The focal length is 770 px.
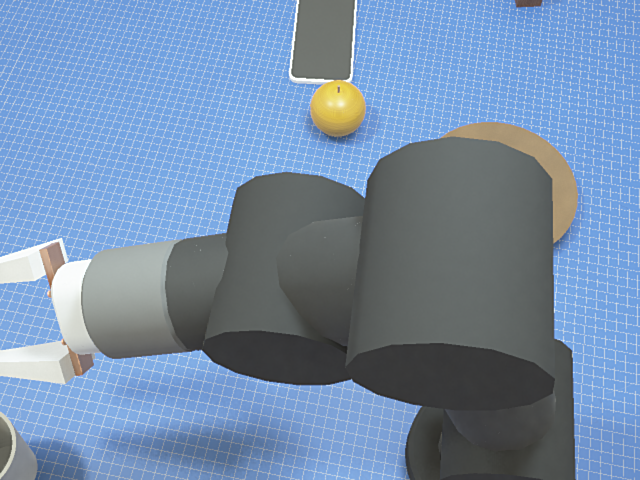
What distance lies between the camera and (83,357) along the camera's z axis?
53.3 cm

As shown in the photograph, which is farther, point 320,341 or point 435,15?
point 435,15

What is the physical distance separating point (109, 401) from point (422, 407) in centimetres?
29.3

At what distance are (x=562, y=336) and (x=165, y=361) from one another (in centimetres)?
39.0

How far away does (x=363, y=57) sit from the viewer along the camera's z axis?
0.923 meters

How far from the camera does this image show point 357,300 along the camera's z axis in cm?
36.5

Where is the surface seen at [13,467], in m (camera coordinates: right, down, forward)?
(-0.249, 0.185, 0.625)

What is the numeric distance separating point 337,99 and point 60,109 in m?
0.323

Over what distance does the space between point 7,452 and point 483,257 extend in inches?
21.45

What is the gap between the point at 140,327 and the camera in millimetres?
476

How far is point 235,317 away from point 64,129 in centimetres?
53.1

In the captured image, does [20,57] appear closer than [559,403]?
No

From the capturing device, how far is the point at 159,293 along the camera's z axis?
46.9 cm

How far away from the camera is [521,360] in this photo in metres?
0.321

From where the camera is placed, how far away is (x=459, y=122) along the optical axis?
2.884 ft

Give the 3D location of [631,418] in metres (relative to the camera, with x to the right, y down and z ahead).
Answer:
(0.292, 0.167, 0.722)

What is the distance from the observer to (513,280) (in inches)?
13.13

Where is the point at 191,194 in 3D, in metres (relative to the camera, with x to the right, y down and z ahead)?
(-0.139, -0.049, 0.834)

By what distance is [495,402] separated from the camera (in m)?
0.377

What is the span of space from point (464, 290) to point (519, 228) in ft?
0.145

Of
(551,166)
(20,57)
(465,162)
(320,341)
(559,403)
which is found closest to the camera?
(465,162)

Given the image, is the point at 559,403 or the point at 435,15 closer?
the point at 559,403

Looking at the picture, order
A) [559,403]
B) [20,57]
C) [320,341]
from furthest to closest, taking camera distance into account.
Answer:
1. [20,57]
2. [559,403]
3. [320,341]
